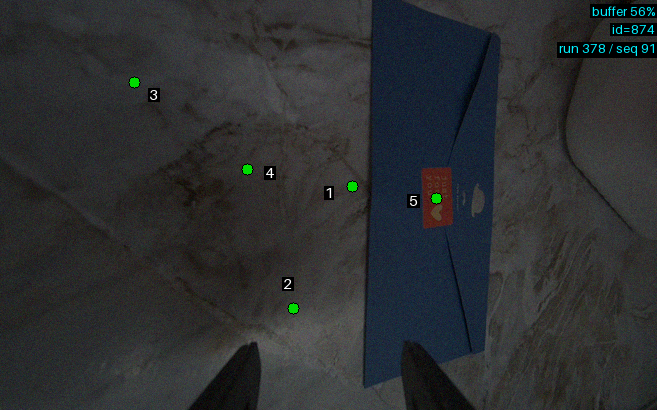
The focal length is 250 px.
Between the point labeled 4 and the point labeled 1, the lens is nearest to the point labeled 4.
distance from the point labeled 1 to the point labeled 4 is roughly 6 cm
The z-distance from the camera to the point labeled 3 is 11 cm.
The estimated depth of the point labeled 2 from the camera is 13 cm.
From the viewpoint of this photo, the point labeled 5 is 17 cm away.
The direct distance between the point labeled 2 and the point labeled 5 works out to 11 cm.
